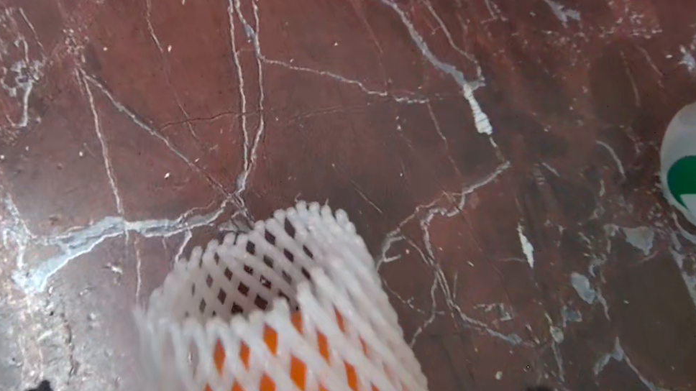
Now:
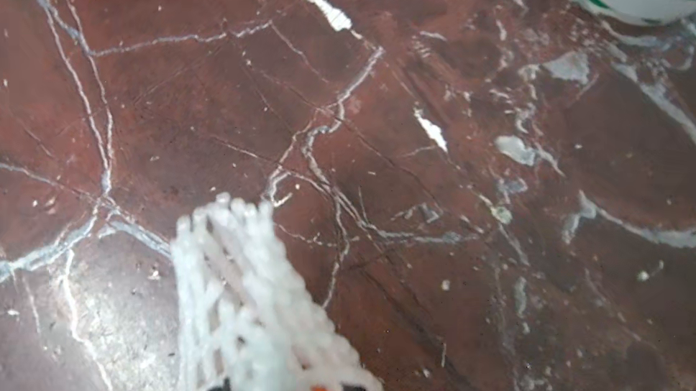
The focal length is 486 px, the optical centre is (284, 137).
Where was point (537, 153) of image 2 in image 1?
[596, 295]
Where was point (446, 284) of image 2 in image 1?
[498, 375]
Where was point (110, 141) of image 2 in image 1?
[255, 146]
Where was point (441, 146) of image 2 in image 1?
[529, 263]
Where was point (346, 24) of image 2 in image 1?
[488, 130]
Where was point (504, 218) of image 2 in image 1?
[557, 337]
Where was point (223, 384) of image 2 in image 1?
moved
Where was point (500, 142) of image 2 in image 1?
[573, 276]
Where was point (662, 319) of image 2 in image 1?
out of view
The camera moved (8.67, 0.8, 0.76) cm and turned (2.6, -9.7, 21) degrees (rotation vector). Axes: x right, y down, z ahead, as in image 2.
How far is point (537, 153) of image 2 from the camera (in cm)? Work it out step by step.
Same point in image 1: (596, 295)
Lens distortion: small, but non-square pixels can throw off triangulation
Depth ≈ 16.0 cm
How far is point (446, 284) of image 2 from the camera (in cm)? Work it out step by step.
Same point in image 1: (498, 375)
Lens distortion: small, but non-square pixels can throw off triangulation
Depth ≈ 15.8 cm
